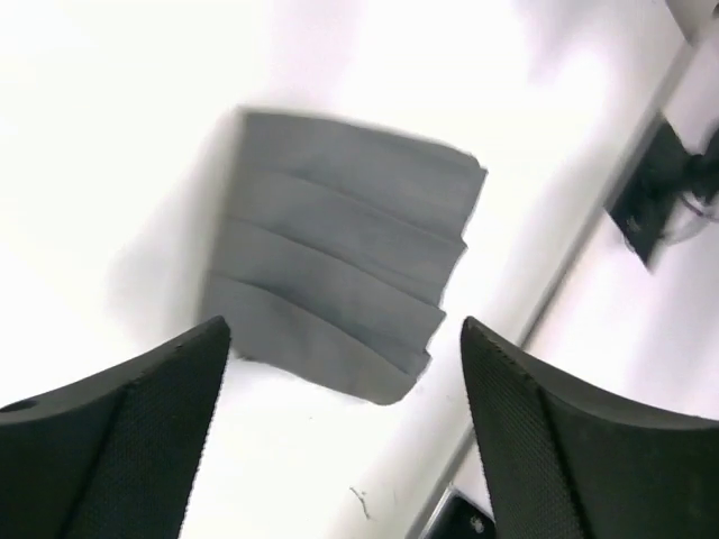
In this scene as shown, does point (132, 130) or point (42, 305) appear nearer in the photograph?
point (42, 305)

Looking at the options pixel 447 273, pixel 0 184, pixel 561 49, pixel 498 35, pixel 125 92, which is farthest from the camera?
pixel 561 49

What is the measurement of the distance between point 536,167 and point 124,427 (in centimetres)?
55.5

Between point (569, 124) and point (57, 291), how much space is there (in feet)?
1.946

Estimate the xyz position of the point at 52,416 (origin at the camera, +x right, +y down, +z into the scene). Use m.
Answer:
(-0.047, 0.022, 0.067)

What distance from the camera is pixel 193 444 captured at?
11.8 cm

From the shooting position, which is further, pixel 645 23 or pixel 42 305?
pixel 645 23

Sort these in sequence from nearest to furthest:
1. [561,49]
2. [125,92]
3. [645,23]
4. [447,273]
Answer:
[125,92] → [447,273] → [561,49] → [645,23]

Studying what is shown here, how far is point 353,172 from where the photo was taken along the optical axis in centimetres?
40.5

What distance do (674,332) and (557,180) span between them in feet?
1.057

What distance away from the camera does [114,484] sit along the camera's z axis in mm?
80

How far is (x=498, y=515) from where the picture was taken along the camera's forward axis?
108mm

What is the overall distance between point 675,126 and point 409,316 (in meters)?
0.574

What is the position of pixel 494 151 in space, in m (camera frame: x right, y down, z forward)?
(0.158, -0.144, 0.515)

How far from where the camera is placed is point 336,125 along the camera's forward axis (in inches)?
15.27

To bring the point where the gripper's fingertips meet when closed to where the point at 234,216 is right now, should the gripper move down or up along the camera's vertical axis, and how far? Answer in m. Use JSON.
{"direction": "up", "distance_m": 0.063}

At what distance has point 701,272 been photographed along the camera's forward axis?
0.694 m

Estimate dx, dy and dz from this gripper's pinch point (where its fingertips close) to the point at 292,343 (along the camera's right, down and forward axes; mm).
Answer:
(-52, 43, 232)

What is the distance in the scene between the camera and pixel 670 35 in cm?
67.1

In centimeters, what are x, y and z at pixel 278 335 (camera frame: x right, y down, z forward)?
(-6.9, 5.2, 37.2)

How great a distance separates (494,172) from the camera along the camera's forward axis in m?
0.515

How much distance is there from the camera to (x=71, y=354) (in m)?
0.331

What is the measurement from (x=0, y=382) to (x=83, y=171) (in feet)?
0.540

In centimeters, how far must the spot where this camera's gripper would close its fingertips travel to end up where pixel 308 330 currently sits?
24.1

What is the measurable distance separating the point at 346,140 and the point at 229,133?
10.3cm

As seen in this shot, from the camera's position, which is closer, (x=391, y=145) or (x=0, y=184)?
(x=0, y=184)

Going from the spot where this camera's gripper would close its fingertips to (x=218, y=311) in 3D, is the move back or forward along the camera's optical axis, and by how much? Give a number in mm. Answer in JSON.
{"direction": "forward", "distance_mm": 205}
